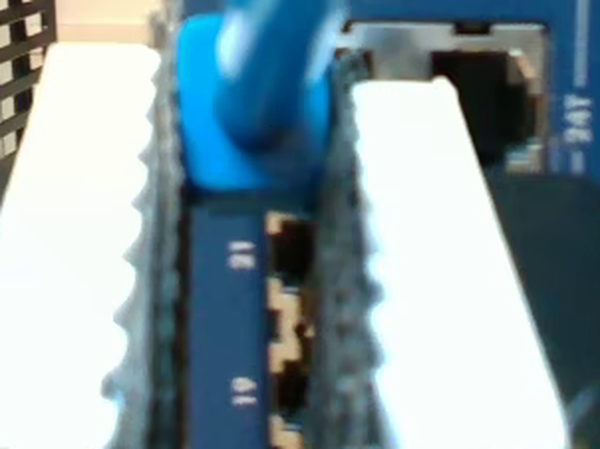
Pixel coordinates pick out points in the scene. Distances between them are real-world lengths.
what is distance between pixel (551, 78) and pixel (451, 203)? approx. 33 mm
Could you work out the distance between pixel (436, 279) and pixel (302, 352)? approx. 51 mm
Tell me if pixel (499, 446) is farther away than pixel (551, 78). no
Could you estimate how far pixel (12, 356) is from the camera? approx. 73 mm
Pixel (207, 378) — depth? approx. 132 mm
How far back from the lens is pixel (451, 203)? approx. 90 mm
